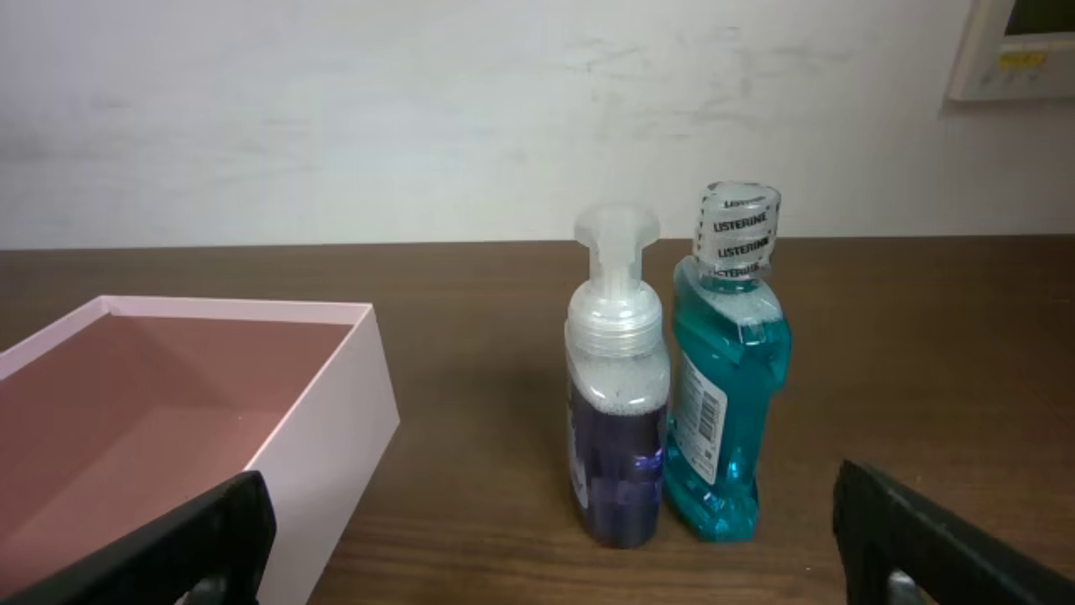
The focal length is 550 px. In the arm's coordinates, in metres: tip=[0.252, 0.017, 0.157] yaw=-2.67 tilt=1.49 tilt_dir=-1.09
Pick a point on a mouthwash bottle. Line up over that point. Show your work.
Mouthwash bottle: at (733, 335)
Where the gripper would land: below the image
Error right in the image ≈ 0.077 m
Error up in the image ≈ 0.117 m
Image right, in the arm's axes = (cos(yaw), sin(yaw)) = (cos(-2.67), sin(-2.67)) = (-0.891, -0.454)
Image up, in the arm's axes = (-sin(yaw), cos(yaw)) = (0.454, -0.891)
Move = error right × image right + error up × image up = 0.077 × (-0.891, -0.454) + 0.117 × (0.454, -0.891) = (-0.015, -0.139) m
Goal = tip + move = (0.252, 0.017) + (-0.015, -0.139) = (0.237, -0.122) m
Distance to move = √((-0.015)² + (-0.139)²) = 0.140 m
Already lined up (within 0.02 m)? 0.140 ≥ 0.02, so no
